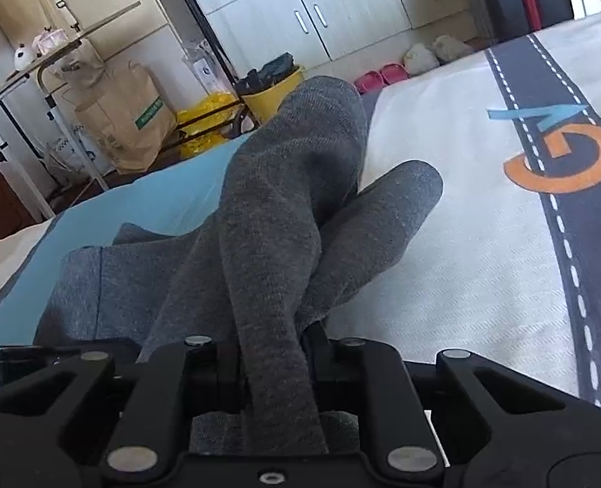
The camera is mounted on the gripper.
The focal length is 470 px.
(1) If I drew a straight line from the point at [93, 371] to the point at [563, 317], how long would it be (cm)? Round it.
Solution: 19 centimeters.
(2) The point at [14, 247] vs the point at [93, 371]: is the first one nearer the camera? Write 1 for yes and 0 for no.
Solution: 0
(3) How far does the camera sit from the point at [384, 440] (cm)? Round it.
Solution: 6 centimeters.
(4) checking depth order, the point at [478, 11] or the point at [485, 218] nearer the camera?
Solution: The point at [485, 218].
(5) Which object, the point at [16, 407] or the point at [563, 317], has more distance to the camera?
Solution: The point at [563, 317].
